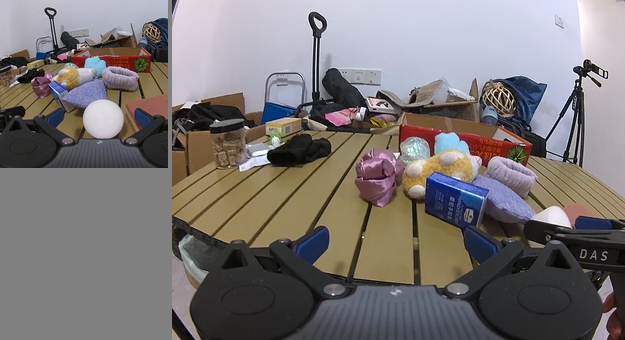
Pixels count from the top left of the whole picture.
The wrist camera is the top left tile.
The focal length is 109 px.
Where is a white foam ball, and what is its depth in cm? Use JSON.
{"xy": [103, 119], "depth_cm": 13.8}
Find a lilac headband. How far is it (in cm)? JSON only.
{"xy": [120, 80], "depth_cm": 27.8}
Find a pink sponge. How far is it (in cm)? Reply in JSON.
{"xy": [157, 108], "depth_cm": 16.7}
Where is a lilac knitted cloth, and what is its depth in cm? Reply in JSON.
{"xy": [85, 94], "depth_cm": 19.9}
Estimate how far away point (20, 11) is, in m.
1.06
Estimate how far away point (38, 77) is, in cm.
27.9
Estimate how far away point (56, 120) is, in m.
0.11
